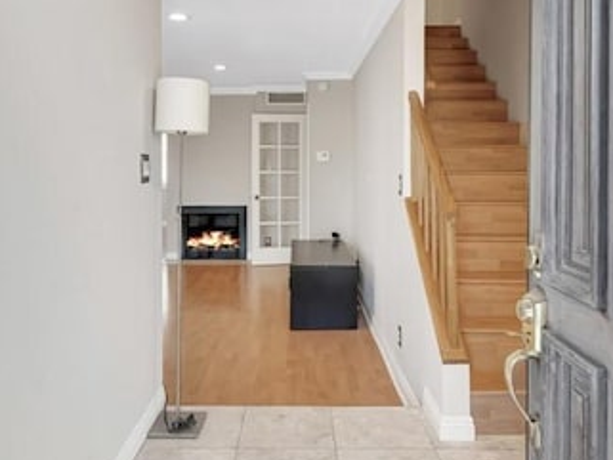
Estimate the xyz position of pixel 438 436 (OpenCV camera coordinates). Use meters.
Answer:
(0.62, 0.95, 2.81)

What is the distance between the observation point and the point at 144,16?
248 centimetres

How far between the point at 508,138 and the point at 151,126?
8.28ft

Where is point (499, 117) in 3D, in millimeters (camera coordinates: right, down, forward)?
(1431, -846, 4135)

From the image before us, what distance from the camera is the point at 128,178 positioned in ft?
7.78

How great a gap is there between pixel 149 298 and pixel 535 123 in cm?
215

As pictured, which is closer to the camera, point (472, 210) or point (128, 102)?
point (128, 102)

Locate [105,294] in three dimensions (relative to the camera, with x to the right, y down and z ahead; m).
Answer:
(-0.75, 0.23, 2.16)

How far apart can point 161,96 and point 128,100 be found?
0.87 ft

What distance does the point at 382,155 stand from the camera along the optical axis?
432cm

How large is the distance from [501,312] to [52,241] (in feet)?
7.58

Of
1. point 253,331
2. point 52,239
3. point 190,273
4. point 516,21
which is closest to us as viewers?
point 52,239

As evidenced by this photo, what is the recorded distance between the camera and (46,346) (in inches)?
65.9

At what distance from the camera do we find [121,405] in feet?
7.86

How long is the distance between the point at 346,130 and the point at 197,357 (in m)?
3.81

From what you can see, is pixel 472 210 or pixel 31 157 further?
pixel 472 210

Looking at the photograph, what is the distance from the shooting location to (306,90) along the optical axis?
716cm

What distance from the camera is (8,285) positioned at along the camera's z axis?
1.43 m

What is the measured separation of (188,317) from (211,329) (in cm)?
47

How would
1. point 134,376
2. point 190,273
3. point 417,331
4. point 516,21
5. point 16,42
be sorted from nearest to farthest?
point 16,42
point 134,376
point 417,331
point 516,21
point 190,273

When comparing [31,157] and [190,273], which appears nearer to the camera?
[31,157]

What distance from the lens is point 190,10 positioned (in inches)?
153

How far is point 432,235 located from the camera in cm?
306
